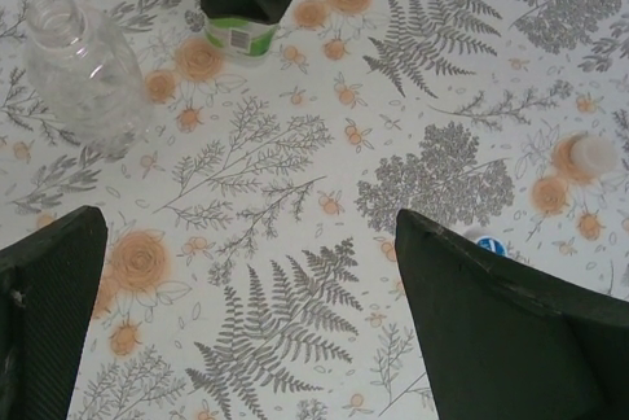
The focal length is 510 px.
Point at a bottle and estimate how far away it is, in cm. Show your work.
Pixel: (83, 69)
Edges: (48, 105), (122, 37)
Apparent span = √((122 − 48)² + (105 − 37)²) = 100 px
Actual span ≈ 6.1 cm
Depth = focal length × actual span ÷ apparent span = 510 × 6.1 ÷ 100 = 31.1 cm
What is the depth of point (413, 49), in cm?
44.3
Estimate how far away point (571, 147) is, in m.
0.424
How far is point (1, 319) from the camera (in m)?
0.090
